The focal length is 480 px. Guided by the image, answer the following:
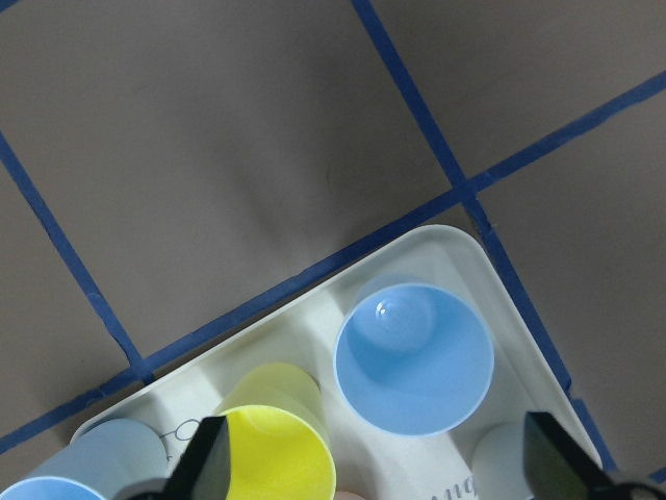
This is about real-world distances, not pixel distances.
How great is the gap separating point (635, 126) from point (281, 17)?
22.6 cm

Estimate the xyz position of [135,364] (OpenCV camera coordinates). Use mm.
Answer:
(-131, 73, 316)

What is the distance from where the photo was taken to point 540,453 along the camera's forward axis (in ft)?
0.437

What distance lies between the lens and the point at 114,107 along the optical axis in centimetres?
29.4

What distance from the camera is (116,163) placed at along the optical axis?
299 mm

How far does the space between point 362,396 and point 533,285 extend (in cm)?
13.9

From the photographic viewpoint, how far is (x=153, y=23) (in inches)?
11.33

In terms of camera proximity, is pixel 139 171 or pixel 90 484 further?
pixel 139 171

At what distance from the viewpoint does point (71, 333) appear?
0.313 m

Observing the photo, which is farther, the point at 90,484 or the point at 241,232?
the point at 241,232

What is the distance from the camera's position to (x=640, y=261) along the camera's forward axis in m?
0.308

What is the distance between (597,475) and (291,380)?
19.0 cm

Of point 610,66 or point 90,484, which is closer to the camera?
point 90,484

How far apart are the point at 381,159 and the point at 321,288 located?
0.088 meters

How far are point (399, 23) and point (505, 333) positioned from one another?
204 mm

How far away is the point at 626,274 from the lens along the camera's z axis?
309mm

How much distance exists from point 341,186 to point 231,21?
118 mm

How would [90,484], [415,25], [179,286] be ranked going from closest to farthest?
[90,484] < [415,25] < [179,286]

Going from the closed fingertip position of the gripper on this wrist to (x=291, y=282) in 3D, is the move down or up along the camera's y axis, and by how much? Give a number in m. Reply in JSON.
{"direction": "up", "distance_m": 0.038}

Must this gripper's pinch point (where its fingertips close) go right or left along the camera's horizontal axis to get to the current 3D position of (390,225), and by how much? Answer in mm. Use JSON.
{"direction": "right", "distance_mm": 22}

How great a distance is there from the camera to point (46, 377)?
31.7 centimetres

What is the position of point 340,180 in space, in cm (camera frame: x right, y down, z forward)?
(0.3, -4.4, 30.1)

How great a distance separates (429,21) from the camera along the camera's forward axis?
288mm

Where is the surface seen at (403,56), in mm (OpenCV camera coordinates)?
(41, -117, 291)

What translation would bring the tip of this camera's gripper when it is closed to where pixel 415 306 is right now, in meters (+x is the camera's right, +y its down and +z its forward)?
(0.038, -0.023, 0.143)

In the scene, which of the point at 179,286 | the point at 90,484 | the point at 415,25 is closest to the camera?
the point at 90,484

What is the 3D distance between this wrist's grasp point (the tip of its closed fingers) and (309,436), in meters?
0.140
